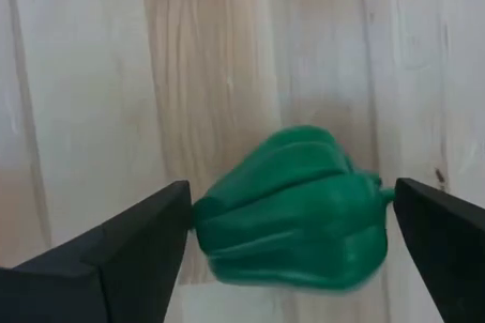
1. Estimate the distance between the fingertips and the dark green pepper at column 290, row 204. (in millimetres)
Looks like 15 mm.
